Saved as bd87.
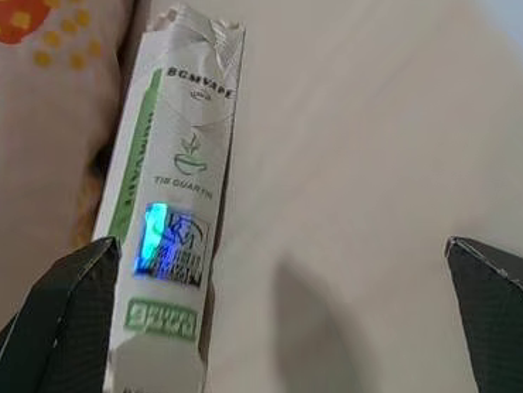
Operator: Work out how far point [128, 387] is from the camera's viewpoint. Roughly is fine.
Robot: 7 in
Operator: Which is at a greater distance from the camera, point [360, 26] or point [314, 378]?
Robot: Point [360, 26]
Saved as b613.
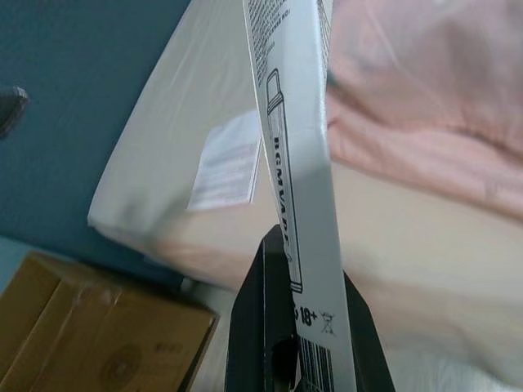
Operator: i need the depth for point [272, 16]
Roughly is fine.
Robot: 3 in
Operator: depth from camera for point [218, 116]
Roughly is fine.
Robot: 23 in
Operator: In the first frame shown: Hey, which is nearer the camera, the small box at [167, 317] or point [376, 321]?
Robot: Point [376, 321]
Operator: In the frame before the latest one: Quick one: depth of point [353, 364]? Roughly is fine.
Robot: 5 in
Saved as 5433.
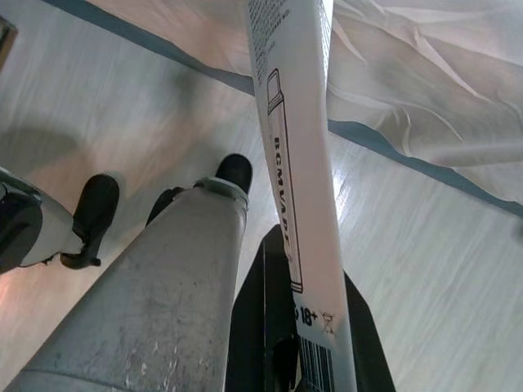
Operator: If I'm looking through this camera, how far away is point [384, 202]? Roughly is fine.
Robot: 25 in
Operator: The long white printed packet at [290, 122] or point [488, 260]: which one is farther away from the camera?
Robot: Point [488, 260]
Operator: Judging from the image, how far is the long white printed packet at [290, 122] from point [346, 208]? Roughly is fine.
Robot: 24 in
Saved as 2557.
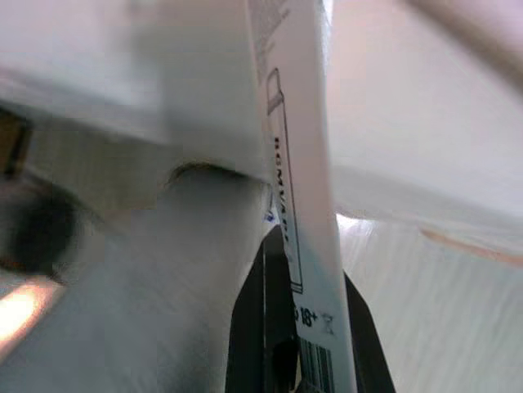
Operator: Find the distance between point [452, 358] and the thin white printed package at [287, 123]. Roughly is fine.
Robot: 29 in
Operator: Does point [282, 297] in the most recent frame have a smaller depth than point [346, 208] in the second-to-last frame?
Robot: Yep
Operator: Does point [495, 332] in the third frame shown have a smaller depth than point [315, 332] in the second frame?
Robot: Nope
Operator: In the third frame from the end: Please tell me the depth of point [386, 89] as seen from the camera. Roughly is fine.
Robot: 12 in
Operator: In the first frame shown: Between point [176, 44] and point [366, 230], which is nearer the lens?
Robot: Point [366, 230]
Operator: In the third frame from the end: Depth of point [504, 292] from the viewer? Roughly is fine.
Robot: 10 in
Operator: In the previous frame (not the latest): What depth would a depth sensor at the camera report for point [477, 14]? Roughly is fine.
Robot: 7 in
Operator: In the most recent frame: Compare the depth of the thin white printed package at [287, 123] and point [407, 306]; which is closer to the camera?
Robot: The thin white printed package at [287, 123]
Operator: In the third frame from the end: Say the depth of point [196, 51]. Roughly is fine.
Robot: 31 in
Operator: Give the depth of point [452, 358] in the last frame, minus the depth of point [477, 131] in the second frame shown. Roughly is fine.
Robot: 14 in
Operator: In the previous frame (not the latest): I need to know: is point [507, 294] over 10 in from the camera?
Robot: Yep
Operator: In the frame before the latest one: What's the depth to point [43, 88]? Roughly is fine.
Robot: 24 in
